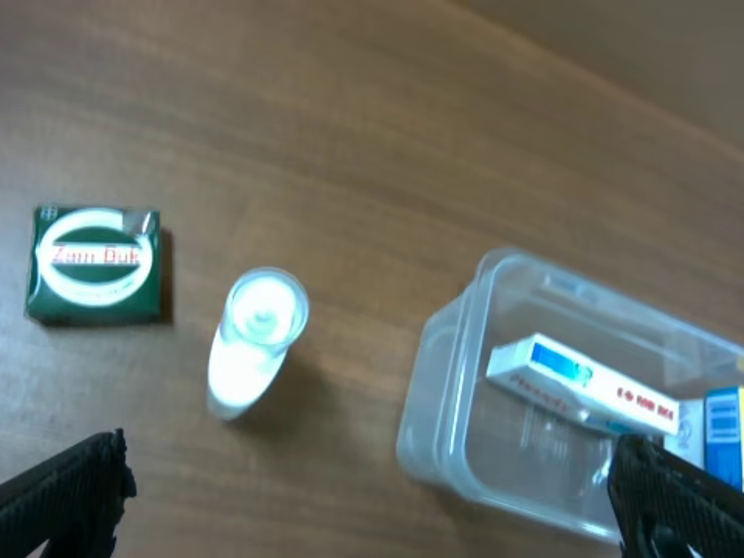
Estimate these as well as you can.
If this photo were printed and then turned round through a half circle, which side would the container located at [485, 447] be on, left or right?
=> left
Suppose the image is mirrored so that its top and bottom trade places. Is the container located at [485, 447] then on the left or right side?
=> right
